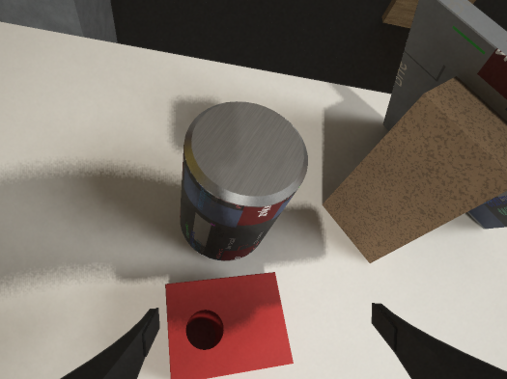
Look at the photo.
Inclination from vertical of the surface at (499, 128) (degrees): 90°
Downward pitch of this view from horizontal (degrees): 58°
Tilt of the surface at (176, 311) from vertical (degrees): 90°
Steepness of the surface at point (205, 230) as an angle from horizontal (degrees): 90°
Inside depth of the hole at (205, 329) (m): 0.04 metres
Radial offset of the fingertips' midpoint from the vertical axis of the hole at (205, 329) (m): 0.03 metres
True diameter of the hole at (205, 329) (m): 0.02 metres
